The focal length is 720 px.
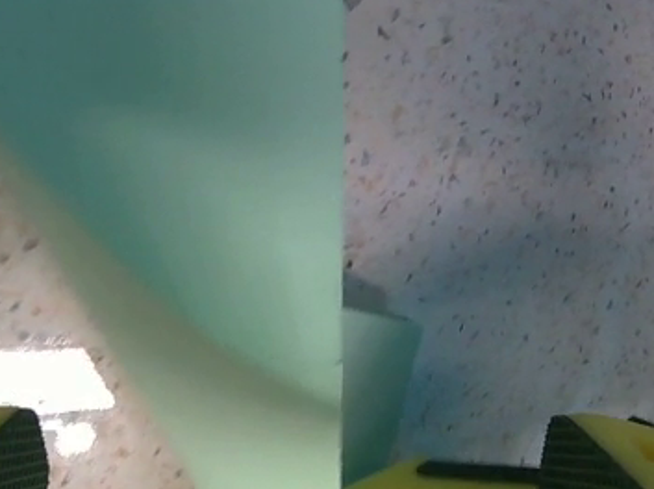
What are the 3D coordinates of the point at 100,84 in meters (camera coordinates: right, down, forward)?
(-0.039, -0.028, 0.120)

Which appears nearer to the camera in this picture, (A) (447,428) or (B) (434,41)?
(B) (434,41)

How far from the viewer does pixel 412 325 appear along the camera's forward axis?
0.196m

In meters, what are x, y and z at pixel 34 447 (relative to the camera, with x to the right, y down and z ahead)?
(-0.037, 0.025, 0.090)

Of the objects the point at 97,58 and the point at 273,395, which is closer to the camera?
the point at 97,58

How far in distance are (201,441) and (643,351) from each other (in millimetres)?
201

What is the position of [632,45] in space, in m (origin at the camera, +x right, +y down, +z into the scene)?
(0.095, -0.062, 0.225)

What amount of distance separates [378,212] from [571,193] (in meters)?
0.081

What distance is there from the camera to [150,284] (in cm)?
13.6

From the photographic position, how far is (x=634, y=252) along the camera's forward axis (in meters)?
0.262

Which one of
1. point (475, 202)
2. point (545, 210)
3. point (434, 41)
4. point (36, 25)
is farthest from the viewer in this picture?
point (545, 210)

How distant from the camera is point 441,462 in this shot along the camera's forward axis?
170 millimetres

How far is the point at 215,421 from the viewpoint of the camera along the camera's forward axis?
0.148 m

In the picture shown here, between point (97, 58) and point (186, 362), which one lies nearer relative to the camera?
point (97, 58)

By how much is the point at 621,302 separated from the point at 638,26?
0.321 ft

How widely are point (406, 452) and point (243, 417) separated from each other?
0.080 meters

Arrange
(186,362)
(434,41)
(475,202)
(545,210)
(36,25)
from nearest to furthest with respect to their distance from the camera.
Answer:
1. (36,25)
2. (186,362)
3. (434,41)
4. (475,202)
5. (545,210)

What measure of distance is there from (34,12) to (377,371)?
121mm

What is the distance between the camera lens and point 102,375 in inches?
5.61

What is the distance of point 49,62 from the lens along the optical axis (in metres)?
0.116

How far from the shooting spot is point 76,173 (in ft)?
0.408

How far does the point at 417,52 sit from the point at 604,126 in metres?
0.088

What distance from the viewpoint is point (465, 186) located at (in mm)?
194
